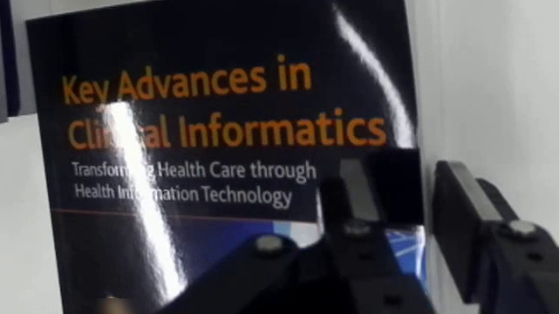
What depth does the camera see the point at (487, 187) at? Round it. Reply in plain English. The point at (487, 187) lies at roughly 15 centimetres from the camera.
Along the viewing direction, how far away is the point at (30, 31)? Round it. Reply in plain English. The depth of the point at (30, 31) is 21 centimetres.
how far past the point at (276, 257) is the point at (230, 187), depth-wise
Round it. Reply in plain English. In this image, the point at (230, 187) is behind the point at (276, 257) by roughly 7 centimetres.
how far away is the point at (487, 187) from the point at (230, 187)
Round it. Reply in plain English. The point at (487, 187) lies at a distance from the point at (230, 187) of about 8 centimetres.
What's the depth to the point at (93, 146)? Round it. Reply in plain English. Relative to the camera, the point at (93, 146) sits at a depth of 21 centimetres.
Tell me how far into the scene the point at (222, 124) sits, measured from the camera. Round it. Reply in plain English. The point at (222, 124) lies at roughly 18 centimetres from the camera.
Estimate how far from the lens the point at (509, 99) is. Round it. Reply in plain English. The z-distance from the camera to the point at (509, 99) is 17 centimetres.
